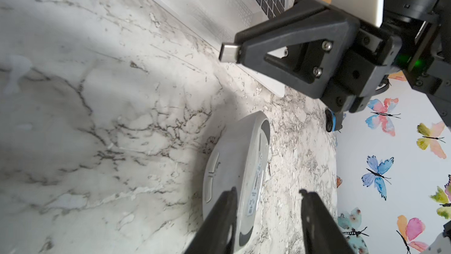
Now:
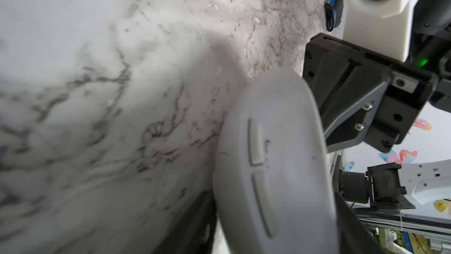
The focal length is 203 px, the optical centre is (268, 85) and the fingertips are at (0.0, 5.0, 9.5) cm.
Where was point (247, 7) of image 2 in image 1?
[261, 100]
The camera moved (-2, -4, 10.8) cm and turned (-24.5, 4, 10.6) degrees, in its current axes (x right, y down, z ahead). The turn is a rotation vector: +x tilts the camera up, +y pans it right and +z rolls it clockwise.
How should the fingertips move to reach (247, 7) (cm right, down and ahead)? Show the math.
Same point in image 1: (261, 100)
Lens distortion: small
With the camera's turn undone = (261, 100) rotated by (24.5, -4, -10.6) degrees = (240, 13)
Shift in x = 240 - 247 = -7 px, too small to triangulate
Depth by eye: about 14.8 cm
Right of the camera: about -1.6 cm
Down from the camera: about -5.3 cm
From the fingertips = (right, down, depth) - fingertips = (-1.6, -5.3, 14.8) - (0.0, 5.0, 9.5) = (-1.6, -10.3, 5.3) cm
Would closing now pinch that exact spot? no
